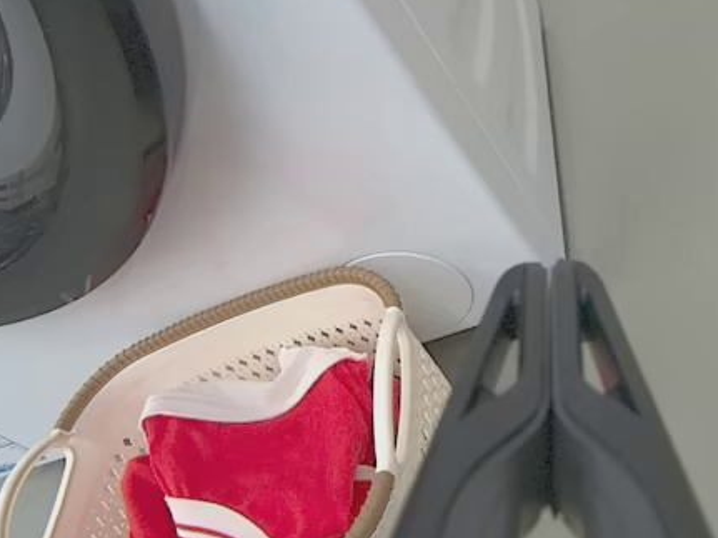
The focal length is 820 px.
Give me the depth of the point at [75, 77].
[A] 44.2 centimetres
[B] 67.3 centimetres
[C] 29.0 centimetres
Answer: A
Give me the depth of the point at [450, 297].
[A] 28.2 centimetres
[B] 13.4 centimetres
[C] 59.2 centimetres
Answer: C
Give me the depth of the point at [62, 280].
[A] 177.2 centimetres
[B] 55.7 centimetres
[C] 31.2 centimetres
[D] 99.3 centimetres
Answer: B
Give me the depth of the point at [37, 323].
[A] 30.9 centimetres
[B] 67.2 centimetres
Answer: B
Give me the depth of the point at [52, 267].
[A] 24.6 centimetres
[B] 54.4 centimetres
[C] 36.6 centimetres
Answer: B
